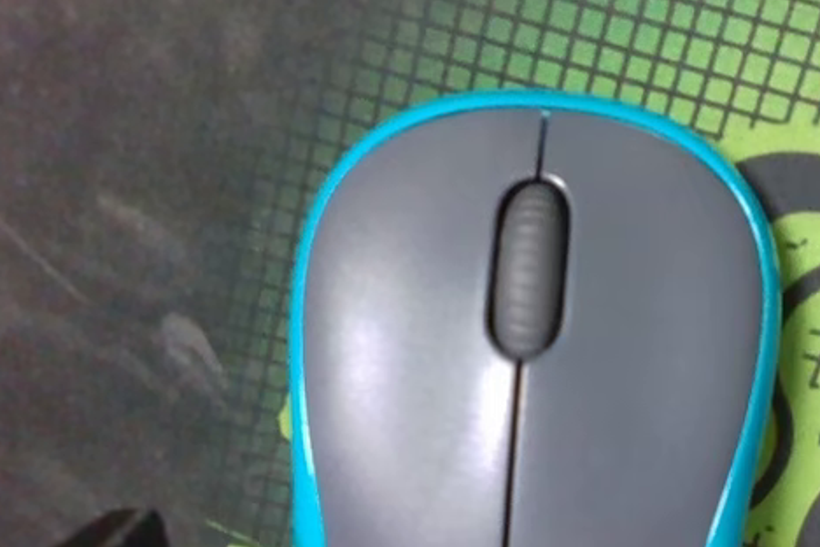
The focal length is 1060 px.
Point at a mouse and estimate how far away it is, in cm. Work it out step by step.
Pixel: (535, 295)
Endpoints: (291, 409), (770, 409)
Apparent size = 770 - 291 = 479 px
Physical size: about 5.3 cm
Depth = focal length * physical size / apparent size = 1060 * 5.3 / 479 = 11.7 cm
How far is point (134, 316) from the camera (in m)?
0.144
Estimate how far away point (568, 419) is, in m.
0.113
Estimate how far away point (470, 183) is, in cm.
11.4
